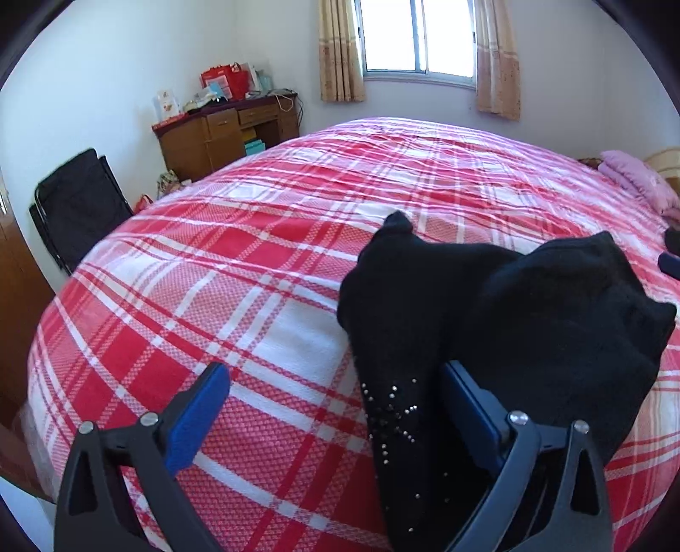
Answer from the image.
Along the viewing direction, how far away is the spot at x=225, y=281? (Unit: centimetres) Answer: 16.7cm from the camera.
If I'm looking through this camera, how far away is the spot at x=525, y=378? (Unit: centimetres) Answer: 9.0cm or so.
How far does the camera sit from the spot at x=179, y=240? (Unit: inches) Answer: The spot at x=179, y=240 sits about 8.3in away.
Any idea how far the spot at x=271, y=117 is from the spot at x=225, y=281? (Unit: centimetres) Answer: approx 215.5cm
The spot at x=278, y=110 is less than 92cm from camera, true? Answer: Nope
